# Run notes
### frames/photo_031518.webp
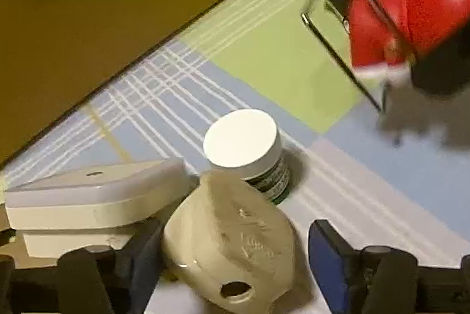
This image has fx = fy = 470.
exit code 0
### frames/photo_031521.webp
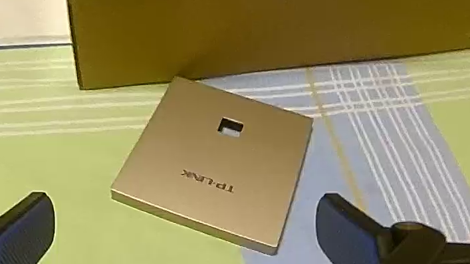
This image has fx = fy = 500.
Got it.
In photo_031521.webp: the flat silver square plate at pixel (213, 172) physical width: 86 millimetres
